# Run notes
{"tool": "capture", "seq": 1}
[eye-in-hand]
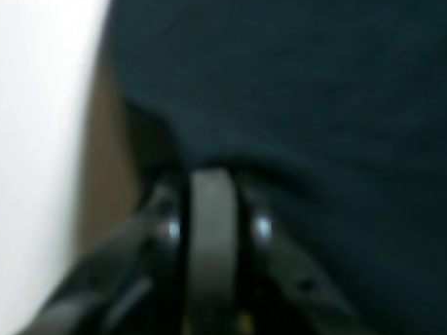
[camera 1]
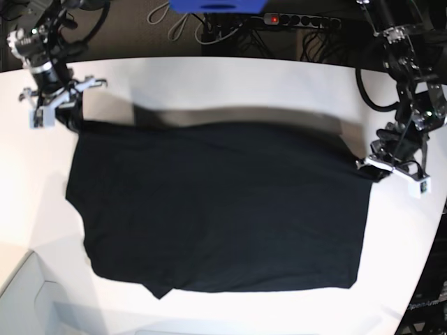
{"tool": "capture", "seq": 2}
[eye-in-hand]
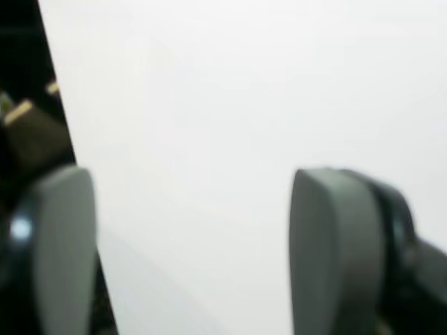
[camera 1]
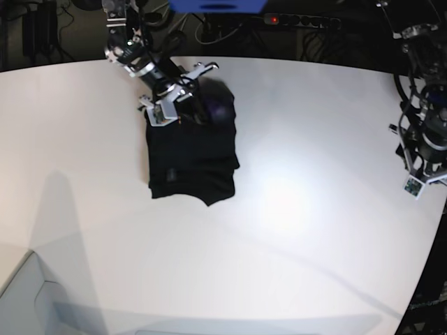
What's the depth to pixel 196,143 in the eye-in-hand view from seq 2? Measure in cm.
31.5 cm
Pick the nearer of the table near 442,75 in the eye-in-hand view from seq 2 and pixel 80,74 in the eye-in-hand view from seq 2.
the table near 442,75 in the eye-in-hand view from seq 2
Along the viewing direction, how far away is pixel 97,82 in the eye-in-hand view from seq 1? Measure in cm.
23.2 cm
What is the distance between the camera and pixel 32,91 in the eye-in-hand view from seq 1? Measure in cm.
22.7 cm
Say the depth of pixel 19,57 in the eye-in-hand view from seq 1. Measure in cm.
22.9 cm
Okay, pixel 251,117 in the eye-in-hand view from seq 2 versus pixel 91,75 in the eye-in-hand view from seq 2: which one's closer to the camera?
pixel 251,117 in the eye-in-hand view from seq 2
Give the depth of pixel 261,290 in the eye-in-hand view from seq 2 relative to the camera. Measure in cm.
28.8 cm
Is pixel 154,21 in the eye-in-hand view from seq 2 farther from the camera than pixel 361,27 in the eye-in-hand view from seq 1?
yep
